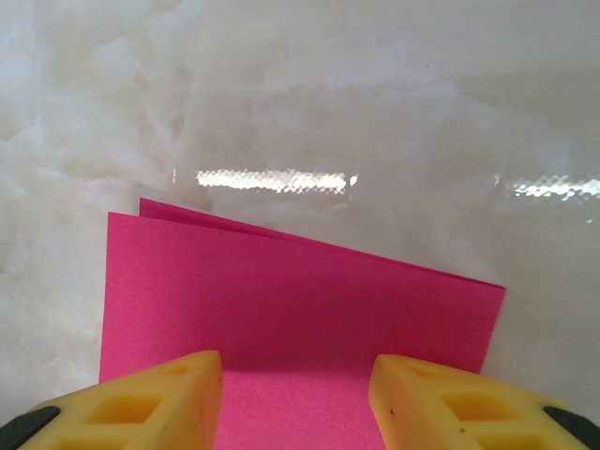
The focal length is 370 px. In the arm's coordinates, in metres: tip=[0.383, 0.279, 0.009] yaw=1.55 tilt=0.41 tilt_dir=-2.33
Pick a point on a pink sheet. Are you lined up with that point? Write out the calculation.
Pink sheet: at (298, 313)
Going straight down, the gripper lands at: (305, 363)
Offset right in the picture ~ -0.002 m
Offset up in the picture ~ 0.014 m
Picture right, in the arm's axes = (cos(yaw), sin(yaw)) = (cos(1.55), sin(1.55)) = (0.021, 1.000)
Picture up, in the arm's axes = (-sin(yaw), cos(yaw)) = (-1.000, 0.021)
Move = offset right * picture right + offset up * picture up = -0.002 * (0.021, 1.000) + 0.014 * (-1.000, 0.021) = (-0.014, -0.002) m
Target = tip + move = (0.383, 0.279) + (-0.014, -0.002) = (0.369, 0.277) m
Distance to move = sqrt((-0.014)**2 + (-0.002)**2) = 0.014 m
Lined up (within 0.02 m)? 0.014 < 0.02, so yes
